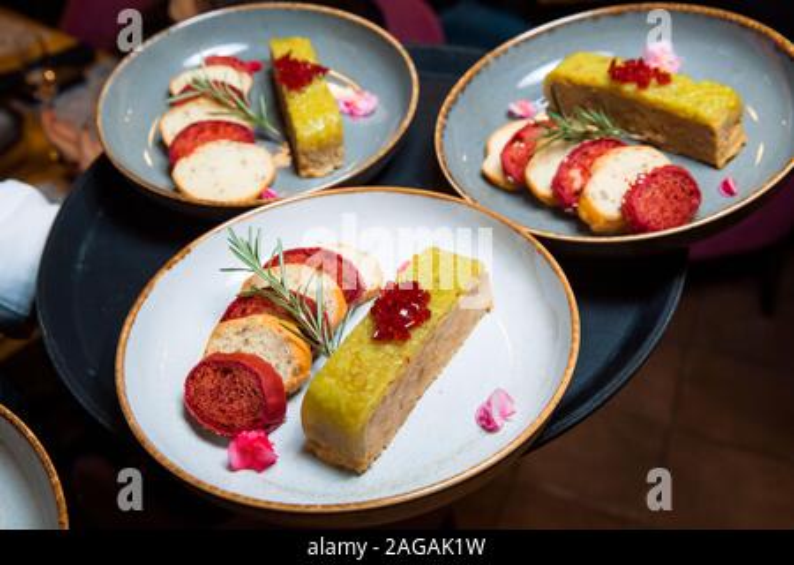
(1) how long the red caviar garnish at column 637, row 73 in real life
Measure in centimetres. A rough figure will do.
Solution: ~4 centimetres
(2) Which one is deeper in the image, the shallow white plate at column 441, row 414 or the red caviar garnish at column 637, row 73?
Solution: the red caviar garnish
(3) The rosemary sprig at column 283, row 293 less wide than 5 centimetres? (yes/no)
Solution: yes
